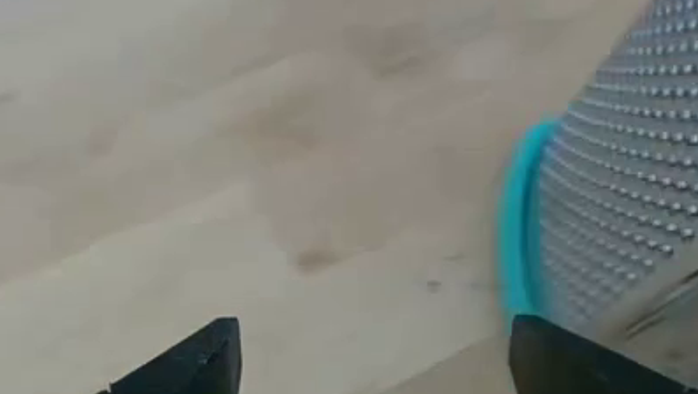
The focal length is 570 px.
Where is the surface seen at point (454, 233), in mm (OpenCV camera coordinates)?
(37, 13, 206)

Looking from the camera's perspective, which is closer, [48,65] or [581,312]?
[581,312]

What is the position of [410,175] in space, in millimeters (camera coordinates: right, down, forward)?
(23, -8, 217)

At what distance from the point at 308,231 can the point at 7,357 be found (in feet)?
0.36

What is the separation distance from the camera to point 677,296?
0.13 meters

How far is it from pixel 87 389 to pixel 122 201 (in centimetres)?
7.0

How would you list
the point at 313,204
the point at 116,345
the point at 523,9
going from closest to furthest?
the point at 116,345
the point at 313,204
the point at 523,9

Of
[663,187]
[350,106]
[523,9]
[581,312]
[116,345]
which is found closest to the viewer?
[663,187]

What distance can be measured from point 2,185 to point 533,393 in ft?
0.68

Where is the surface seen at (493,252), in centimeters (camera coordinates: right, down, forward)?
(5.0, 2.0, 20.2)

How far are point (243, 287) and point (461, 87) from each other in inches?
4.68

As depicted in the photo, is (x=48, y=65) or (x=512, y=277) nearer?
(x=512, y=277)

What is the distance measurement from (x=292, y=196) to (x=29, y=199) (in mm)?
101

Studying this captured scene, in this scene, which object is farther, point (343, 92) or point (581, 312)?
point (343, 92)

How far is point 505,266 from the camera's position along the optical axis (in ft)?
0.65

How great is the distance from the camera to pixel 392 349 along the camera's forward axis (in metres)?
0.19

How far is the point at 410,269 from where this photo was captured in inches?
7.83

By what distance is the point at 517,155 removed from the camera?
0.719 ft

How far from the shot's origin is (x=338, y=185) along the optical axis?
21.5cm

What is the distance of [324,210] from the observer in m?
0.21

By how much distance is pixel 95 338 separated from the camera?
0.19 m

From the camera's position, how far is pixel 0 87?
23.7cm

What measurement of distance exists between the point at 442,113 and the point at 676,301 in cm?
12.2
